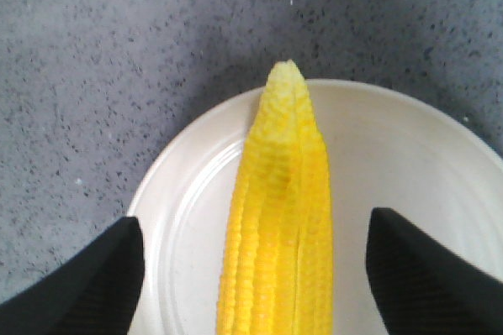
Prompt: Someone sees this photo reflected in a mirror. Which half, left or right, should they look at to find the cream plate @ [401, 156]?
A: right
B: left
Response: B

Prompt: If the two vertical halves of the frame changed places, would the cream plate @ [401, 156] be found to the right of the centre line?
A: no
B: yes
Response: A

